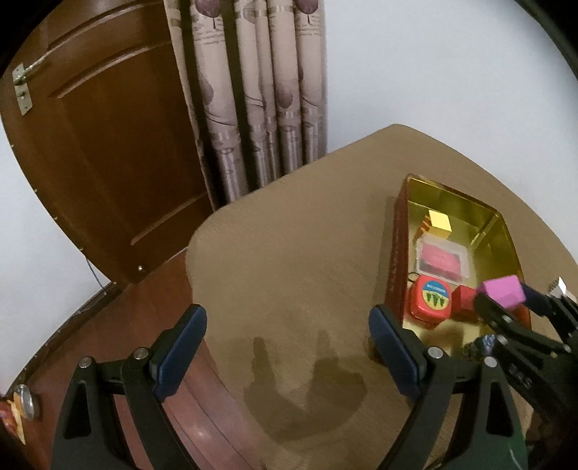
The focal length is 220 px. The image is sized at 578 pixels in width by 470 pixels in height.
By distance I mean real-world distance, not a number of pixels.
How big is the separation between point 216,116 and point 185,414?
0.932 m

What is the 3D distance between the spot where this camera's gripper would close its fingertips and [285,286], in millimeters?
93

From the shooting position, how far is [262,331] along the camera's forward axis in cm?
19.5

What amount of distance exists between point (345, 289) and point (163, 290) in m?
0.840

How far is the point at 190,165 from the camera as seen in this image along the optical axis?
0.709 m

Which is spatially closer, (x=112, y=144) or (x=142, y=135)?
(x=112, y=144)

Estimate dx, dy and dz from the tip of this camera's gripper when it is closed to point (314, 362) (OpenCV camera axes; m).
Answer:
(0.022, 0.067, 0.045)

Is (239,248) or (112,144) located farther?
(112,144)

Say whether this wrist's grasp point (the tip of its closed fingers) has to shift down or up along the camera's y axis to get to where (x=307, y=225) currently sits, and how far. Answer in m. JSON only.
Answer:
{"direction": "up", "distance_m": 0.059}

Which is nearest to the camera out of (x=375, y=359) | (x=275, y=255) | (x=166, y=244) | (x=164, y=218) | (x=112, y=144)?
(x=375, y=359)

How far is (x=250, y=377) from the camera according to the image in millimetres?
168

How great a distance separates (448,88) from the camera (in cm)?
33.7

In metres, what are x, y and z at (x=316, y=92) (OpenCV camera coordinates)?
(0.090, -0.507, 0.609)

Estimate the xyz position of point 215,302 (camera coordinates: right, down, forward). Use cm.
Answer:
(-7.5, 5.8, 21.4)

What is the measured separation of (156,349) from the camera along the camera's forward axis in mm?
67

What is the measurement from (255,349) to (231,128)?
23.48 inches

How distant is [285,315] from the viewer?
0.204 meters

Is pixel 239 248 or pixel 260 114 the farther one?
pixel 260 114

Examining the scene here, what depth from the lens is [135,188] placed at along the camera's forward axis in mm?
603

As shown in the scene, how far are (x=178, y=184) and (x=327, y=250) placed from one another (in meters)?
0.689

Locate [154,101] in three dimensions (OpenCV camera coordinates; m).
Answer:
(-0.396, -0.425, 0.466)

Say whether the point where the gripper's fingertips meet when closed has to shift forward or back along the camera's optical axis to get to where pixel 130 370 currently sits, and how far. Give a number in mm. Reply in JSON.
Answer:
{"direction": "back", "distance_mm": 77}

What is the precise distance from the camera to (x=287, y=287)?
0.222m

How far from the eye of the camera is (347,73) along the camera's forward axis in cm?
52.9

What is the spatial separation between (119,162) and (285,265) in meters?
0.649

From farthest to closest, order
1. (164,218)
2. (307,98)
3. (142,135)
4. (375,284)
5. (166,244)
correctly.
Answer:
(166,244) > (164,218) > (307,98) > (142,135) > (375,284)

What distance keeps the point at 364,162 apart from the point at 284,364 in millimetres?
344
